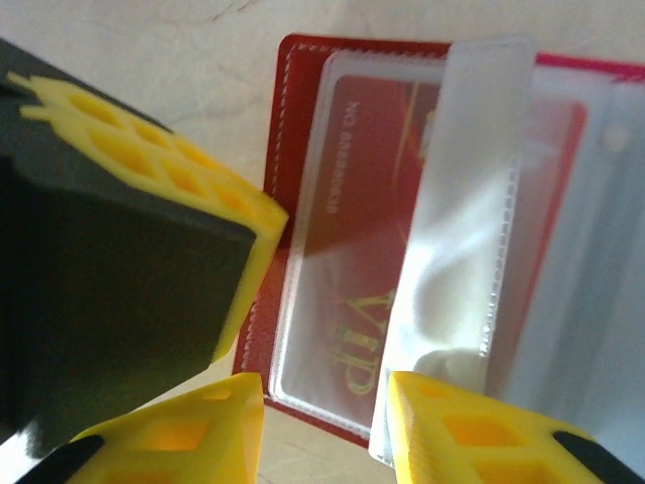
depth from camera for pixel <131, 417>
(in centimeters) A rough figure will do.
7
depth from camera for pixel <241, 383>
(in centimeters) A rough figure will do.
8
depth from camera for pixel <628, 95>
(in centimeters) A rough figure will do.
8
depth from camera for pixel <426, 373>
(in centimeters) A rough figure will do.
9
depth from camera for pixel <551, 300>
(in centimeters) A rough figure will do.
9
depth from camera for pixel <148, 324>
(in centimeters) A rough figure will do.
7
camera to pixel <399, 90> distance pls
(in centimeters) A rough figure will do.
9
